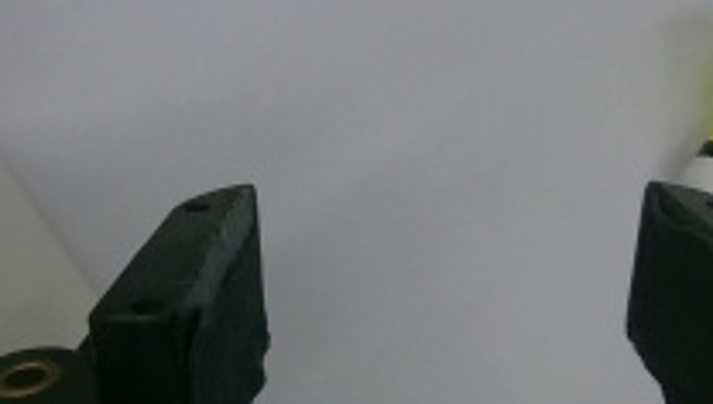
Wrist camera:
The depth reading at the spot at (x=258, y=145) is 26.9 centimetres.
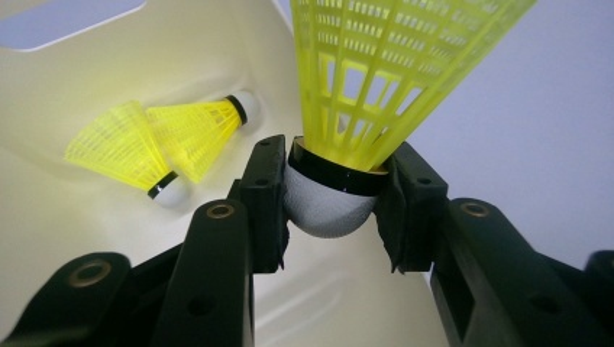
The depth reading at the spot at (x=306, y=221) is 9.5 centimetres.
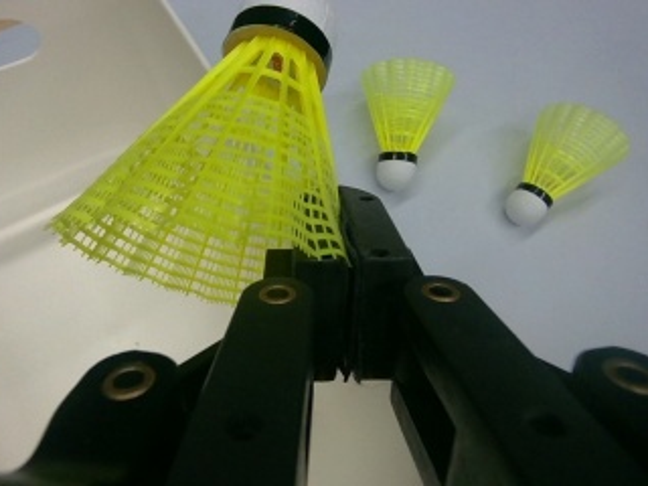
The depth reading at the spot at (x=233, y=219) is 10.1 centimetres.
